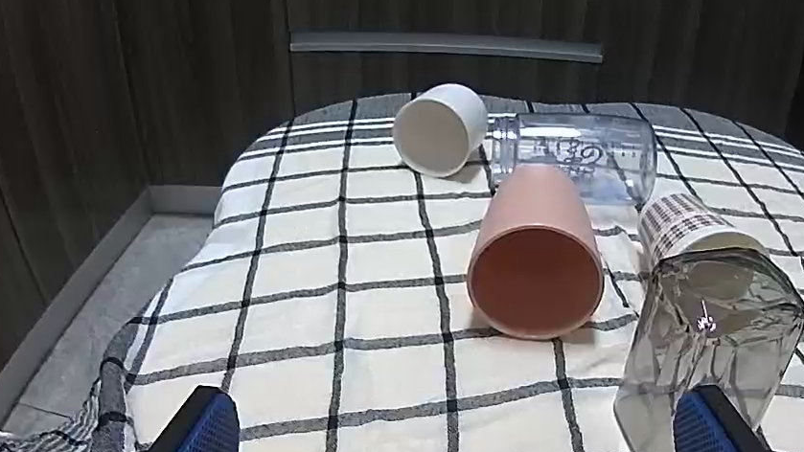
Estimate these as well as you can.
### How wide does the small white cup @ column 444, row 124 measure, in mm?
67 mm.

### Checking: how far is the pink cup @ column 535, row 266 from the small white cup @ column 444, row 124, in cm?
17.9 cm.

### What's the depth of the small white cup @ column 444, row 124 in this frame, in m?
0.467 m.

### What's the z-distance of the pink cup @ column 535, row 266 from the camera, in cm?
33.3 cm.

